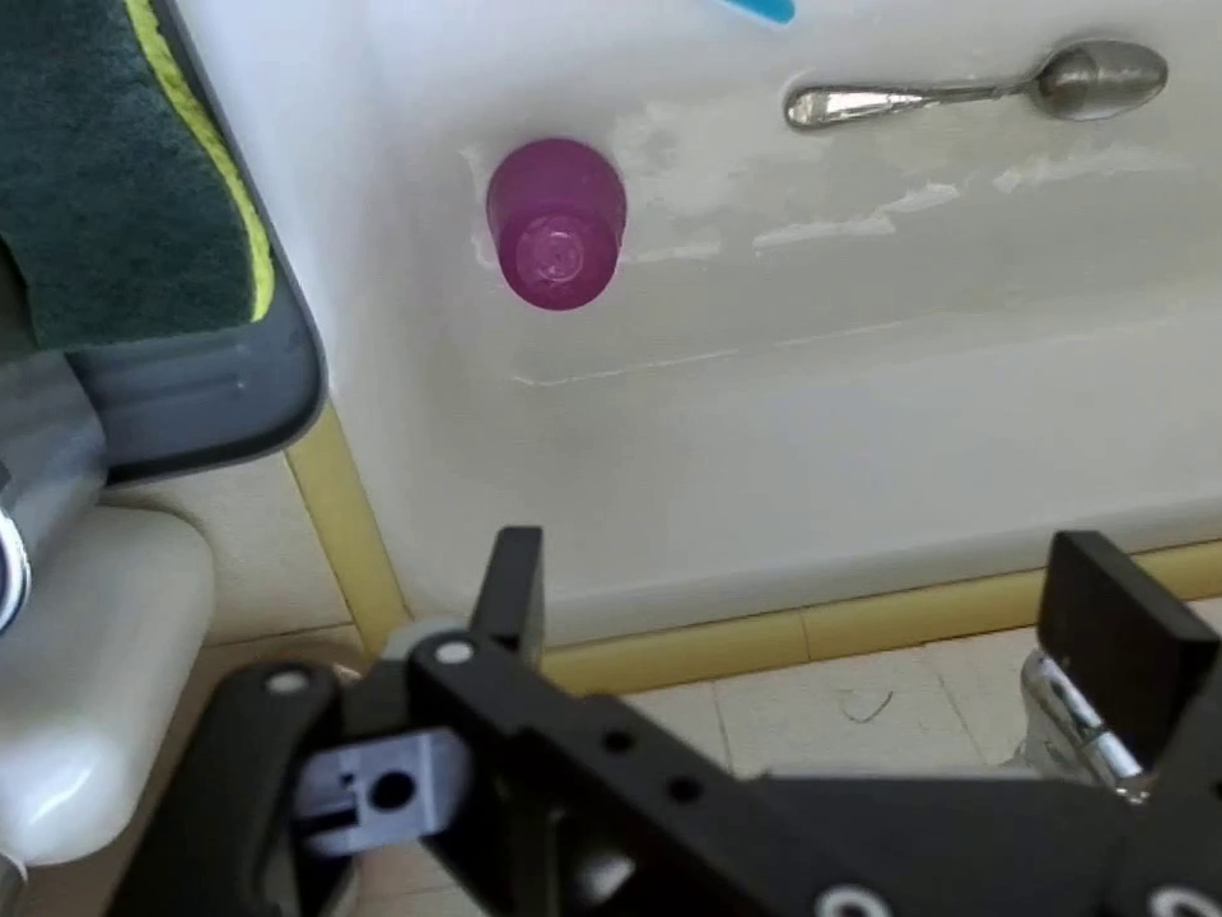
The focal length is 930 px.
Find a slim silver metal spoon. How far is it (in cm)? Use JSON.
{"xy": [1100, 78], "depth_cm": 48.6}
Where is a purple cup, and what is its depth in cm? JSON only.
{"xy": [558, 201], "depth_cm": 43.7}
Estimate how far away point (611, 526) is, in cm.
51.0
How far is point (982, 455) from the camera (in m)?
0.511
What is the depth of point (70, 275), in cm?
27.5
